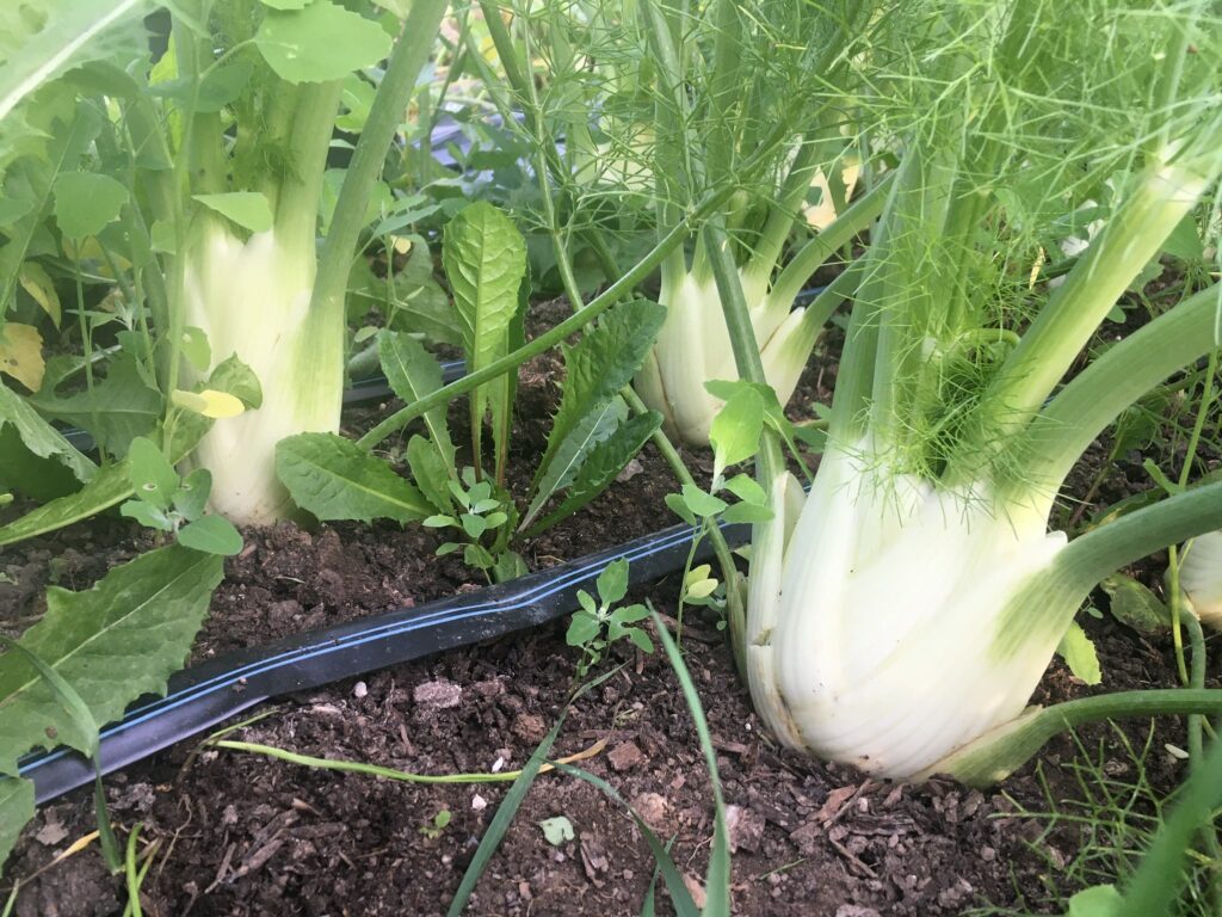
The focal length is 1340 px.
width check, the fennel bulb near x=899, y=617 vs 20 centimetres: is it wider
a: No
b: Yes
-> a
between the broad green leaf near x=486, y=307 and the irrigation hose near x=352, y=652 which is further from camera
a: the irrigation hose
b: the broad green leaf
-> b
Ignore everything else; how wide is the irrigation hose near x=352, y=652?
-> 2.1 centimetres
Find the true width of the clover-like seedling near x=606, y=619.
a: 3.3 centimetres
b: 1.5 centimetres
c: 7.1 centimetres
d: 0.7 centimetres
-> a
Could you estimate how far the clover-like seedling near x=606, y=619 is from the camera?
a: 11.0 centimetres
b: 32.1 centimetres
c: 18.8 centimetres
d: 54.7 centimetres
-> d
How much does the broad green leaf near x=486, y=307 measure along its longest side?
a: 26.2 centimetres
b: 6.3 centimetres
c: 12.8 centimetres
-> c
